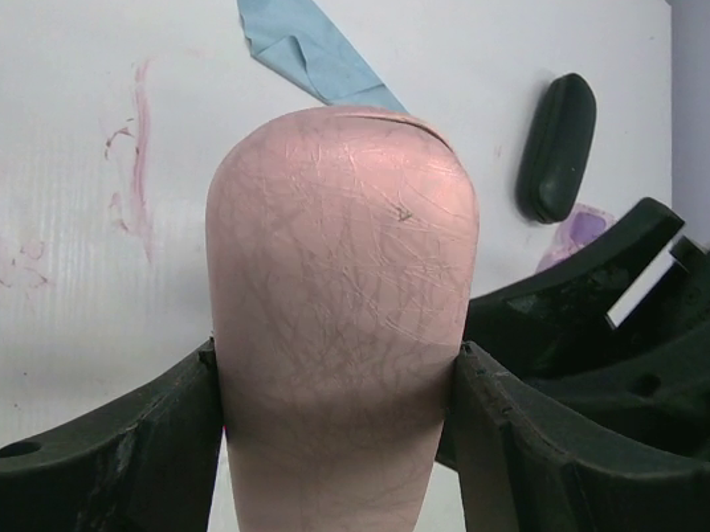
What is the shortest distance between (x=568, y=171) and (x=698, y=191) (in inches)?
14.68

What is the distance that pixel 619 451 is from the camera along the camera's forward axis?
69 mm

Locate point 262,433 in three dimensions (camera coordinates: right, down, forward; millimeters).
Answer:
(-22, 41, 125)

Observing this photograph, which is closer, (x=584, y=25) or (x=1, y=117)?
(x=1, y=117)

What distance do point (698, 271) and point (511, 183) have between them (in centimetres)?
32.8

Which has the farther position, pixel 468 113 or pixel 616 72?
pixel 616 72

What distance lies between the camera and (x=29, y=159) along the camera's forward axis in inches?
10.31

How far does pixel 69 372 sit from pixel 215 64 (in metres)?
0.20

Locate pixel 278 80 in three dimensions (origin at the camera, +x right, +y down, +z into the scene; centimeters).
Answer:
(-5.1, -12.4, 35.1)

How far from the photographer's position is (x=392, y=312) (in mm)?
115

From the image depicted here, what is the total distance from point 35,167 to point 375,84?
23.6cm

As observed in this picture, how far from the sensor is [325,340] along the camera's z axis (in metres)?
0.12

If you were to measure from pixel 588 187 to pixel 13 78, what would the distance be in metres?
0.54

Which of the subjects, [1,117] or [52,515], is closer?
[52,515]

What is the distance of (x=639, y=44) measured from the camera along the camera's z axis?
684 millimetres

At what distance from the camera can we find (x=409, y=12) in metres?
0.43

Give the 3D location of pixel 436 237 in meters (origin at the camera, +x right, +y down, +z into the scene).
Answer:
(0.017, -0.006, 0.111)

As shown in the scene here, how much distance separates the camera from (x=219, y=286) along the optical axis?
117mm

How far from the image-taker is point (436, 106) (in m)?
0.44

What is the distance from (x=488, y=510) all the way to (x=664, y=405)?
7.5 cm

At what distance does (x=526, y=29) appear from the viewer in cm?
52.7

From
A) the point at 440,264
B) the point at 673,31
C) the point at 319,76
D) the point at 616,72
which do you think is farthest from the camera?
the point at 673,31

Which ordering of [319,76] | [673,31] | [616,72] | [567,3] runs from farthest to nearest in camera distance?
[673,31]
[616,72]
[567,3]
[319,76]
